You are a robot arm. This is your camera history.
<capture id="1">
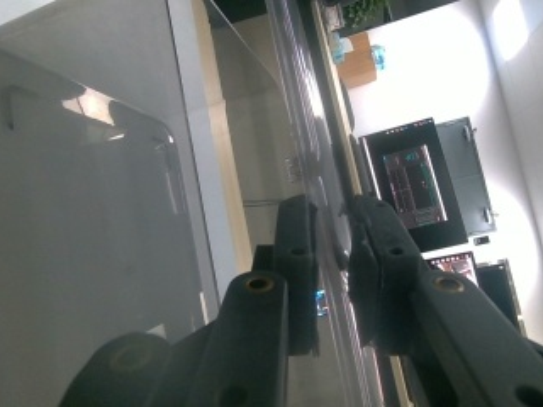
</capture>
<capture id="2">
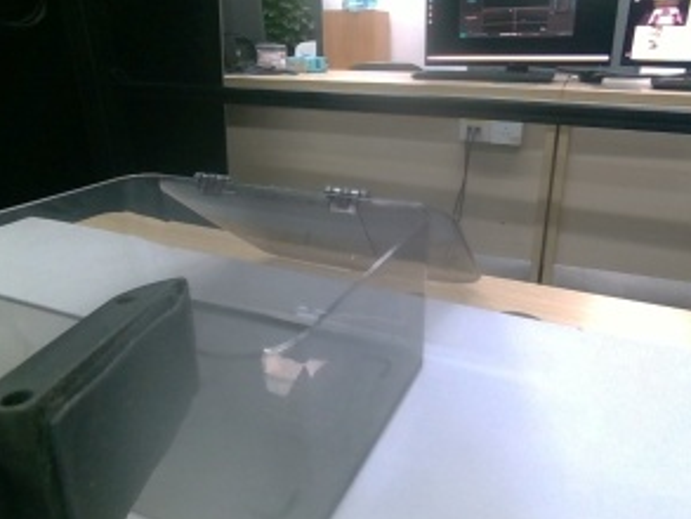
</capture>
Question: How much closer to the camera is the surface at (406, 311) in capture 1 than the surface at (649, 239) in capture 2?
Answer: 49.0 inches

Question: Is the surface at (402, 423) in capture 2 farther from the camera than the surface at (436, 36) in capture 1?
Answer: Nope

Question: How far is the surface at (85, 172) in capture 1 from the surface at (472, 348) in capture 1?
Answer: 8.4 inches

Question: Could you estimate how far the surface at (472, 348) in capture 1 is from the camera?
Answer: 2.0 inches

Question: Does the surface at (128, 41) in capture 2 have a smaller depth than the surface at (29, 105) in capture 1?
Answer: Nope

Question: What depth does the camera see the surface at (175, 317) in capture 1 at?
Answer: 10.1 inches

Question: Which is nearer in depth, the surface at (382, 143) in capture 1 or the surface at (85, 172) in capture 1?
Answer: The surface at (85, 172) in capture 1

